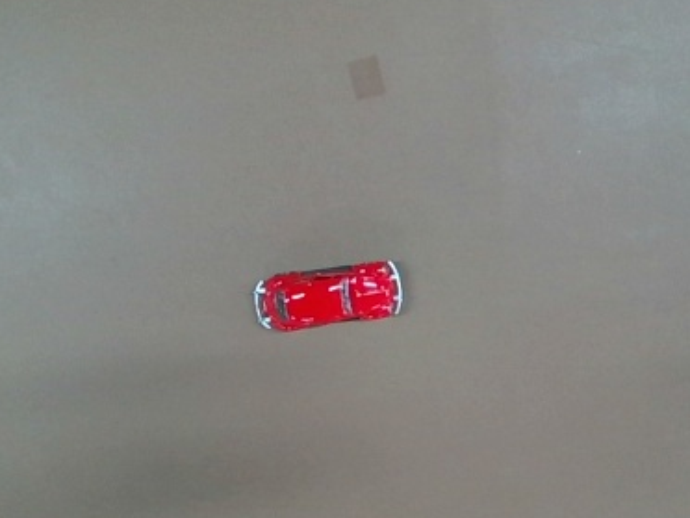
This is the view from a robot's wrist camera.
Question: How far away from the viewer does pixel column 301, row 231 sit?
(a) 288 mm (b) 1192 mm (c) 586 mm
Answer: c

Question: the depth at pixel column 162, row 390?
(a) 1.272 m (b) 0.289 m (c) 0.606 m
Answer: c

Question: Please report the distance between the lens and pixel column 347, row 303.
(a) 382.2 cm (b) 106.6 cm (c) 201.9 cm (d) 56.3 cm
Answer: d

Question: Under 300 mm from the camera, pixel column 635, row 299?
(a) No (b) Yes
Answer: a

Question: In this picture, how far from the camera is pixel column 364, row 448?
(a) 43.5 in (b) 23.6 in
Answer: b

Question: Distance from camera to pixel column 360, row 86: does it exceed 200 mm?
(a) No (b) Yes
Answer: b

